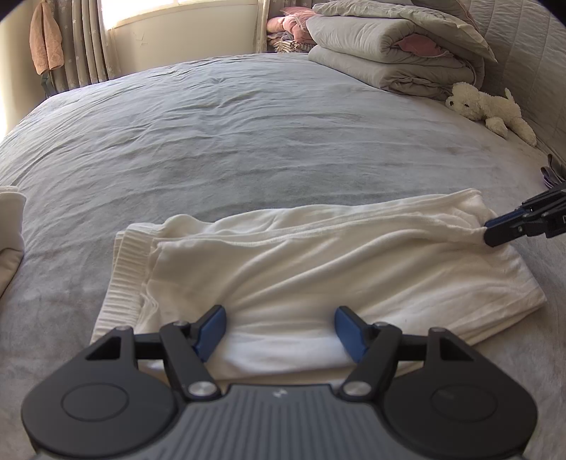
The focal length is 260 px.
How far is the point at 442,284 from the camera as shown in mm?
166

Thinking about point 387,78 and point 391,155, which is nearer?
point 391,155

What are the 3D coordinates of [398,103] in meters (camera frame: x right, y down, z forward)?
(0.294, -0.358, 0.529)

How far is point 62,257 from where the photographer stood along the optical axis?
0.187 metres

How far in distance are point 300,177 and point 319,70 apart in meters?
0.766

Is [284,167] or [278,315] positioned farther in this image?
[284,167]

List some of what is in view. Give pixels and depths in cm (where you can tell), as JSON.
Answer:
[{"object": "white garment", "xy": [283, 269], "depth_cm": 17.2}, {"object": "grey bed", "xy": [248, 142], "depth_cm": 32.9}, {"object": "white plush dog", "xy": [492, 110]}]

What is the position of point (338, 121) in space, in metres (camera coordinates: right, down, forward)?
(0.099, -0.212, 0.397)

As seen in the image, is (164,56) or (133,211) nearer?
(133,211)

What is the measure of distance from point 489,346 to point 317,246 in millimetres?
155

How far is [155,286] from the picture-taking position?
0.148 m

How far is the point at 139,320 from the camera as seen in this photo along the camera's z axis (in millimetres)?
129

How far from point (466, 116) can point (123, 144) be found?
2.691 feet

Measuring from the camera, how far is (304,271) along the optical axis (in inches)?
6.68

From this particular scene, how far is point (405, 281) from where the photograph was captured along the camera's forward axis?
169 millimetres

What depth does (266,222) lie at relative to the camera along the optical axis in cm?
20.2

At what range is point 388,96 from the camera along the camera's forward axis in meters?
0.559

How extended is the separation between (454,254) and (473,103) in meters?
0.646
